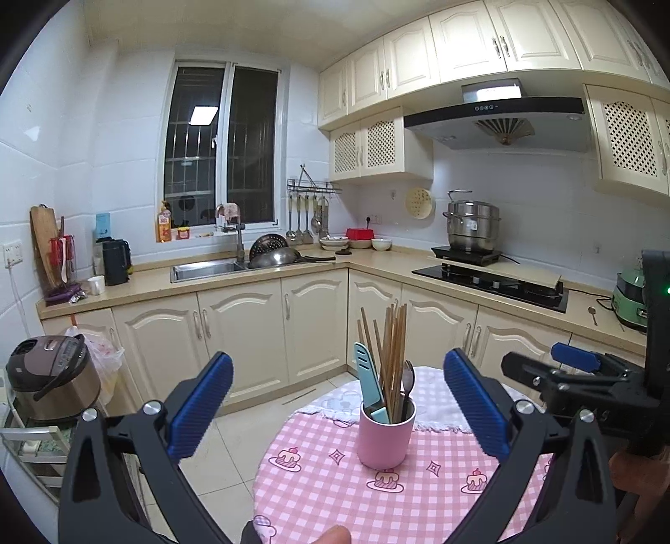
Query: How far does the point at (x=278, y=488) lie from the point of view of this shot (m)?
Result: ~0.276 m
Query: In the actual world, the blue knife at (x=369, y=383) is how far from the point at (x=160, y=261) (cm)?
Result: ~154.5 cm
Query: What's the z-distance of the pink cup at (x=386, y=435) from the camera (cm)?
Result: ~29.7 cm
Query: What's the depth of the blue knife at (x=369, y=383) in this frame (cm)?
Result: ~34.7 cm
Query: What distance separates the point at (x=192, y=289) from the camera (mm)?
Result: ~1006 mm
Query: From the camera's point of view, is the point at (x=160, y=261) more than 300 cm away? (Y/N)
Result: N
